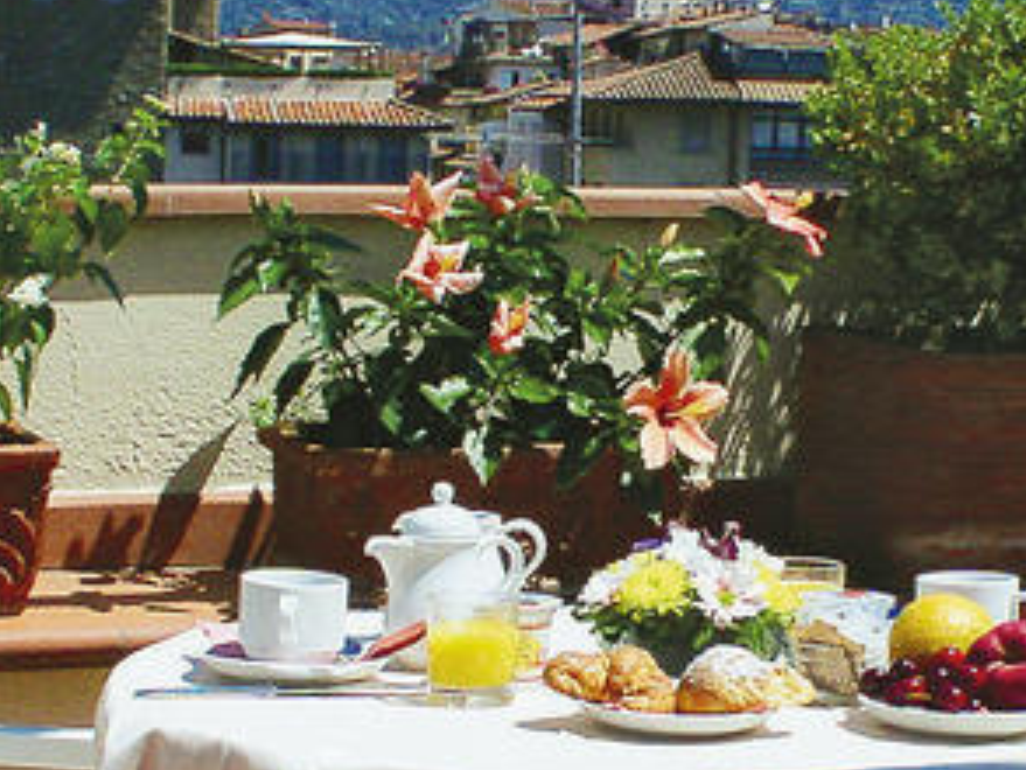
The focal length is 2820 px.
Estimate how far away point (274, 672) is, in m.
2.613
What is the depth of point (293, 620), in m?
2.635
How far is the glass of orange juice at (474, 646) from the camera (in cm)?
259.2
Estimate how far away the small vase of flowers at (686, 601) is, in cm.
257.6
